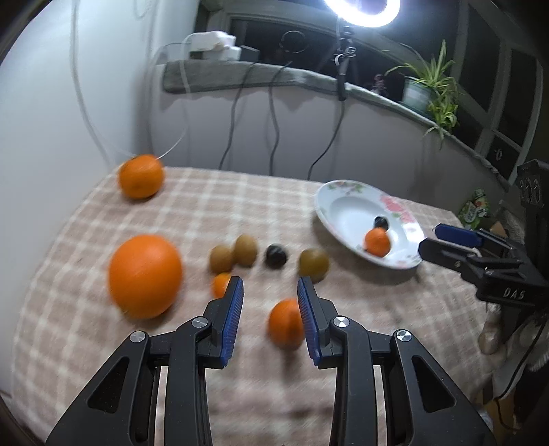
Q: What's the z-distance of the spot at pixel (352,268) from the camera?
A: 23.8 centimetres
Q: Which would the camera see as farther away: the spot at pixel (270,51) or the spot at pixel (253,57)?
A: the spot at pixel (270,51)
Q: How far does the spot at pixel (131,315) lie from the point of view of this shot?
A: 12.8 centimetres
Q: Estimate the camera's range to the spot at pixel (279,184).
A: 34.7 centimetres
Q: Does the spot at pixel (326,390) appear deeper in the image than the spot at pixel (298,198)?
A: no
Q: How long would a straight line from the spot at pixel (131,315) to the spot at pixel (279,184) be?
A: 28.8 centimetres
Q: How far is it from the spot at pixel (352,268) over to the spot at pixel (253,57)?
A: 49.7 centimetres
